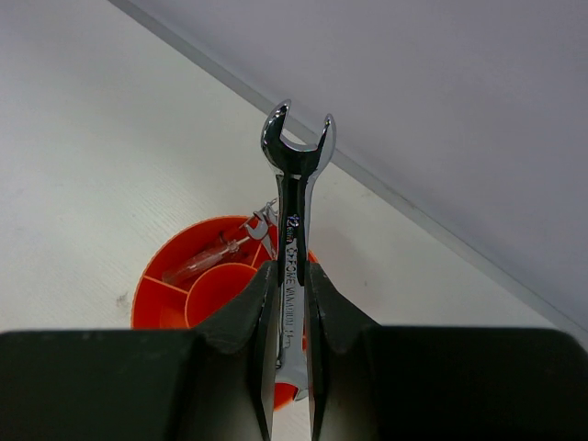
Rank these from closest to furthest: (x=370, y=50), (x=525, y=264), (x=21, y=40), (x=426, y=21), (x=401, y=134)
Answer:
(x=426, y=21)
(x=370, y=50)
(x=401, y=134)
(x=525, y=264)
(x=21, y=40)

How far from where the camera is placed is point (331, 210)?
40.0cm

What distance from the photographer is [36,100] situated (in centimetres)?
41.3

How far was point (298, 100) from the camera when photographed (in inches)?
16.31

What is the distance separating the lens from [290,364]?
0.155 metres

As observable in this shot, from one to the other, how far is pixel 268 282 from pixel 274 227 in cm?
16.4

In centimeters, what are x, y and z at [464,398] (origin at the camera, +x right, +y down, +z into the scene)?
(1.4, 1.5, 3.0)

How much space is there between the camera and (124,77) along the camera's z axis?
43.3 cm

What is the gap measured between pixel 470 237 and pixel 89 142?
0.439 meters

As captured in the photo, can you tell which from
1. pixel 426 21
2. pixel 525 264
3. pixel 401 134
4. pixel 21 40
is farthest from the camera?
pixel 21 40

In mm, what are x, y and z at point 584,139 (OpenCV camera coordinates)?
(198, -54, 240)

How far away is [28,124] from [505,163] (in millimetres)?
488

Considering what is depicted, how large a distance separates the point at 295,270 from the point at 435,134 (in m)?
0.240

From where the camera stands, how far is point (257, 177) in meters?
0.406

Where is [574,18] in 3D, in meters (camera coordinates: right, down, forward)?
(0.155, -0.109, 0.196)

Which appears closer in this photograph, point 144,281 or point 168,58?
point 144,281

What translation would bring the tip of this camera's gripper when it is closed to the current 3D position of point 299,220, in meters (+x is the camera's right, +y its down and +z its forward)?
(0.003, -0.020, -0.013)

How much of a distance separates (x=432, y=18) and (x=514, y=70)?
2.53 inches

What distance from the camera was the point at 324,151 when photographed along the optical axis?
13.0 centimetres

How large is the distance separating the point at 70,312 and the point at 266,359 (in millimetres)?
332

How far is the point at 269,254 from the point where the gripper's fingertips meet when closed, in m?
0.131

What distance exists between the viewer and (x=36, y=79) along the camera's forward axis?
0.422m

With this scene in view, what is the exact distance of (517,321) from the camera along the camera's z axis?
378 mm

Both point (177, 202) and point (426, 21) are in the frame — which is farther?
point (177, 202)

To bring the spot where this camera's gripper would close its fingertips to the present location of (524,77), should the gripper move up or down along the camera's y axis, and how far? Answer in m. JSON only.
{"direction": "up", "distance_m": 0.114}

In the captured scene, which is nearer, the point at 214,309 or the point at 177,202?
the point at 214,309

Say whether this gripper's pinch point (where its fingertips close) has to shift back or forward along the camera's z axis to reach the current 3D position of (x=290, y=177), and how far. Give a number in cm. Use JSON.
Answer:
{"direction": "back", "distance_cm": 2.1}
